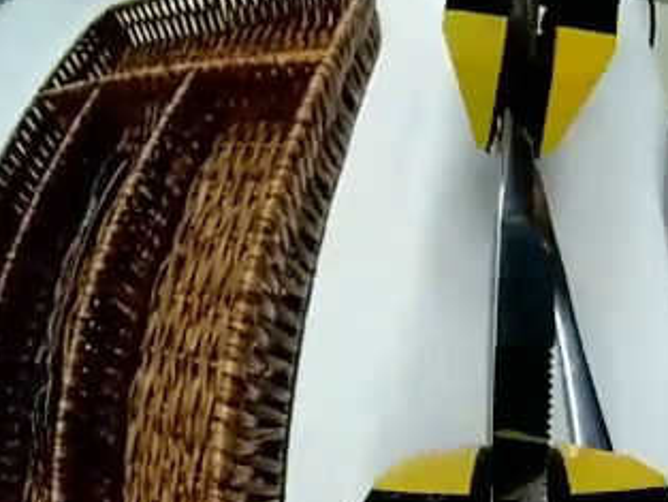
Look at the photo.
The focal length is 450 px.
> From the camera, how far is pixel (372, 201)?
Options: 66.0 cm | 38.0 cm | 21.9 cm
21.9 cm
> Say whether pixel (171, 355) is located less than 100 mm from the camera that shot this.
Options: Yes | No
No
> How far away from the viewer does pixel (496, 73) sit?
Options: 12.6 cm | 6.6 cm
12.6 cm
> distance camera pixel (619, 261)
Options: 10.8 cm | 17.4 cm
17.4 cm
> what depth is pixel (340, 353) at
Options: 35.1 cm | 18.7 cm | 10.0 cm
18.7 cm
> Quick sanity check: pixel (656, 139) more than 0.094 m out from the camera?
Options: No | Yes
Yes
